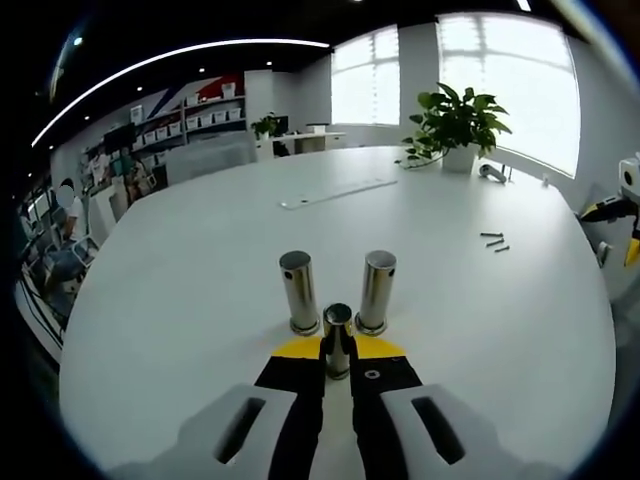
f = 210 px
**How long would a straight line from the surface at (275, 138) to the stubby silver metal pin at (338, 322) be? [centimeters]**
317.8

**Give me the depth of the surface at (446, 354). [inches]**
5.0

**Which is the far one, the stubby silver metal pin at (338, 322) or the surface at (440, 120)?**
surface at (440, 120)

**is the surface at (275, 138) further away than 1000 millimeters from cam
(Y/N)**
Y

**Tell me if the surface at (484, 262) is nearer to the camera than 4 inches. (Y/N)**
N

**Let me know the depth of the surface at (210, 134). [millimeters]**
3564

